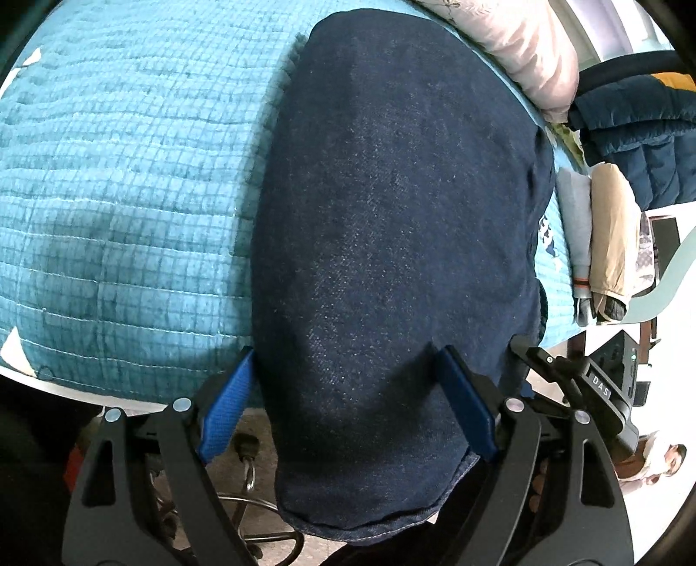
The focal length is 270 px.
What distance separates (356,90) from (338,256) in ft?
0.284

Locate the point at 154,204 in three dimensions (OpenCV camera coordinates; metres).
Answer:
(-0.093, -0.036, 0.100)

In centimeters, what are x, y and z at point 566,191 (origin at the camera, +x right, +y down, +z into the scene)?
(41.3, -16.8, 36.2)

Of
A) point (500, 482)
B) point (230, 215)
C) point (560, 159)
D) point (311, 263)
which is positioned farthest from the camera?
point (560, 159)

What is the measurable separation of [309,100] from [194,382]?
143 millimetres

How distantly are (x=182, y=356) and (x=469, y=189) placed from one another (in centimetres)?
17.5

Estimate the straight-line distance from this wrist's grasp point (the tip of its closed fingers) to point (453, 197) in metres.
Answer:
0.098

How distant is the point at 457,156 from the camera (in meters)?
0.138

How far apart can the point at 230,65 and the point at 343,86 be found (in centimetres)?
9.0

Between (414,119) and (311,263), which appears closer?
(311,263)

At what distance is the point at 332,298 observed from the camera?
0.314 ft

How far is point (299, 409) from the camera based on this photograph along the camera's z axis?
0.302ft

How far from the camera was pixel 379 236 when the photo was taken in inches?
4.16

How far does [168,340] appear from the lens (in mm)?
98

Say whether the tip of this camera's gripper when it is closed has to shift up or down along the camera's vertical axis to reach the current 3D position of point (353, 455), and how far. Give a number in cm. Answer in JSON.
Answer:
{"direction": "down", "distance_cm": 3.8}

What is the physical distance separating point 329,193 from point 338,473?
11.7 cm

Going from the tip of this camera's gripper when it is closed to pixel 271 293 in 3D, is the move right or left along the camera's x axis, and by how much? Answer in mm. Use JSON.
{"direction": "left", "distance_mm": 29}

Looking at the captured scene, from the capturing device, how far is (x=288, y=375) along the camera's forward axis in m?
0.094

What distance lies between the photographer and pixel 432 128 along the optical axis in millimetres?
130

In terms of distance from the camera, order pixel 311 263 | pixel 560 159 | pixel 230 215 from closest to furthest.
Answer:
pixel 311 263, pixel 230 215, pixel 560 159

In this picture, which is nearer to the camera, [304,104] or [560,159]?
[304,104]

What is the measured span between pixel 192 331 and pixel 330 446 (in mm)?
78

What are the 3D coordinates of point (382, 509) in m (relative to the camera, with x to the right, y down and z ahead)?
(0.017, 0.113, 0.096)

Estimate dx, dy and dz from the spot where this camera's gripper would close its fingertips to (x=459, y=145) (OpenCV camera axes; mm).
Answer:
(68, -117, 9)

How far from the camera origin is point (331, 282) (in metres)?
0.096

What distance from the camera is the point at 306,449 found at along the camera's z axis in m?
0.094
